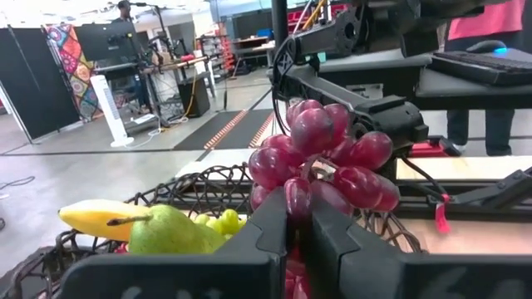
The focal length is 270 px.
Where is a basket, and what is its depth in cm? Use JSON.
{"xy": [211, 191], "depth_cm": 46.8}
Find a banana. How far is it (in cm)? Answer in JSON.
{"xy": [86, 215], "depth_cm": 24.3}
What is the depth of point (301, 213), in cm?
8.5
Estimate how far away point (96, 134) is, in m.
4.07
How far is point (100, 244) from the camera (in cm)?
27.7
